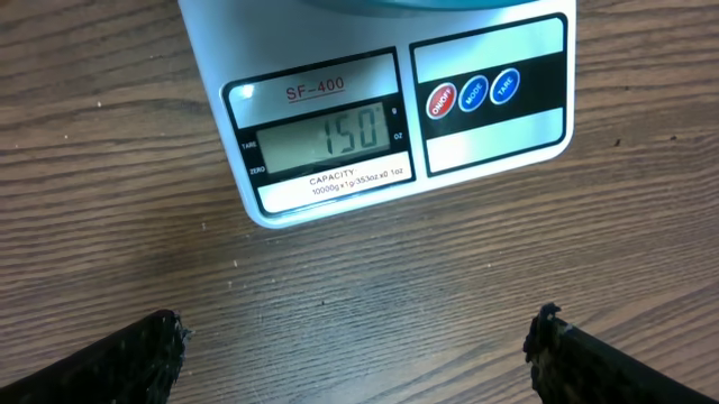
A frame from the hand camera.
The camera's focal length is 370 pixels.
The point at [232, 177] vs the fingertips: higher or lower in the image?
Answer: higher
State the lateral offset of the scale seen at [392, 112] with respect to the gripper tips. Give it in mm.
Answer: right 14 millimetres
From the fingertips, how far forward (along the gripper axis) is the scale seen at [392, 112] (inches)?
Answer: 3.2 inches
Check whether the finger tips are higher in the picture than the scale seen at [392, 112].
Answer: no
